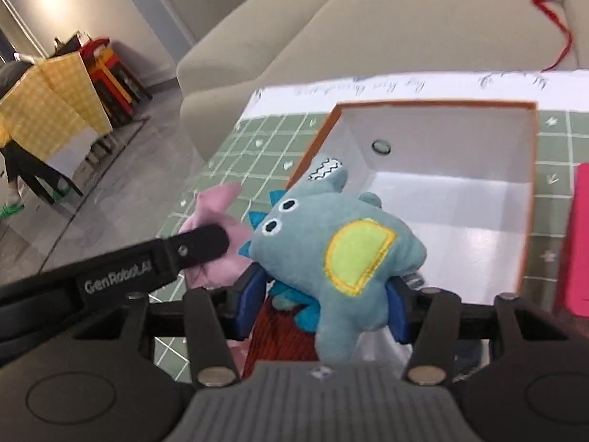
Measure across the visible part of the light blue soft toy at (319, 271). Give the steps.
Real size ≈ 5.3 cm
Edge pixels: (282, 309), (381, 210)
Size in pixels = √((381 − 282)² + (309 − 210)²) = 140 px
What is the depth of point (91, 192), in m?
2.03
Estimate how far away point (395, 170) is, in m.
0.43
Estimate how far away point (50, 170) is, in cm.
190.9
